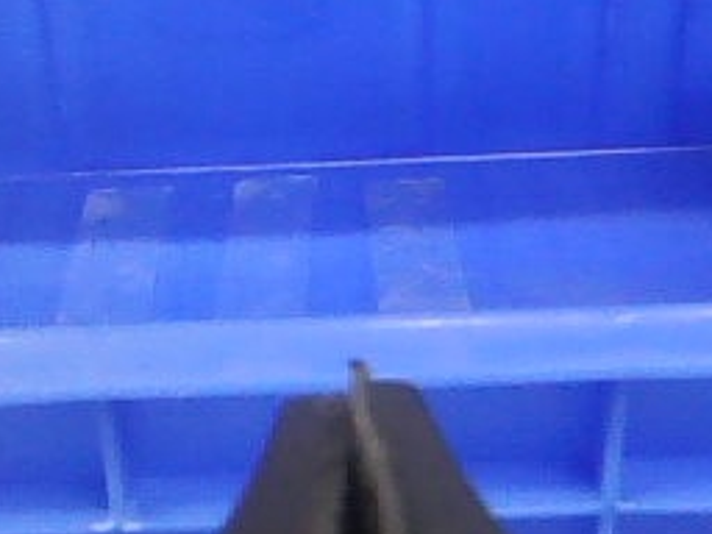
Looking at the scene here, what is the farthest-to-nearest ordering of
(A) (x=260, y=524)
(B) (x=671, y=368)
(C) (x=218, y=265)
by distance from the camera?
(C) (x=218, y=265) > (B) (x=671, y=368) > (A) (x=260, y=524)

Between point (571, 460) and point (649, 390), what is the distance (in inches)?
0.61

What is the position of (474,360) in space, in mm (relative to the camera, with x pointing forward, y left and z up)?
(167, -14, -11)

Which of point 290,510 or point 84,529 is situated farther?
point 84,529

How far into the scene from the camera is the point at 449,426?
0.594 ft

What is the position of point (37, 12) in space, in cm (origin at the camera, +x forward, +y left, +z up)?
(46.0, 10.9, 8.7)

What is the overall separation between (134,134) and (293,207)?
0.065 m

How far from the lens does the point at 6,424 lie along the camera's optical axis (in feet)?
0.578

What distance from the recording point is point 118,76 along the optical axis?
1.558 ft

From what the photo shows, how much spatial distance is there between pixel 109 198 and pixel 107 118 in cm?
2.9

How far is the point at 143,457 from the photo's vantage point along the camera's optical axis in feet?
0.593

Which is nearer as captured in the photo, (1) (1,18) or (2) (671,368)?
(2) (671,368)

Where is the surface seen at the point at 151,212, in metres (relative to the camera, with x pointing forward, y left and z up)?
(0.478, 0.072, 0.019)

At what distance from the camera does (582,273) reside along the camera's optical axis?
44.1cm

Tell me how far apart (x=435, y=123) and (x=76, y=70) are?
12.9cm

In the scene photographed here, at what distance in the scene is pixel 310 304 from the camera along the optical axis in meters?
0.431

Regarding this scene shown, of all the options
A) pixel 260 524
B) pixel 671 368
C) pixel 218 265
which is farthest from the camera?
pixel 218 265

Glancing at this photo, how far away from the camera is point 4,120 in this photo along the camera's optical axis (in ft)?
1.589

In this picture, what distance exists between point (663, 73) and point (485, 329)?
0.333 m

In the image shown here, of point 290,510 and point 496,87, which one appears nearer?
point 290,510

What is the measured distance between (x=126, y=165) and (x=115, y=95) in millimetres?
29

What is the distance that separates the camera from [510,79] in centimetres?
47.9

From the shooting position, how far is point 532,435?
0.182 meters
